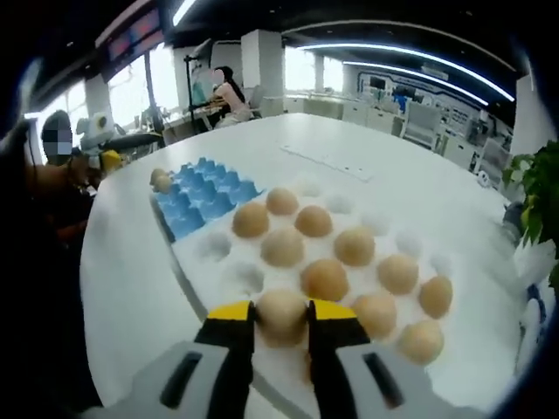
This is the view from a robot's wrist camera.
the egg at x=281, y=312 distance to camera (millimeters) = 98
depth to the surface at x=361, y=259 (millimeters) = 155
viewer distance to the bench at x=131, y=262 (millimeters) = 191
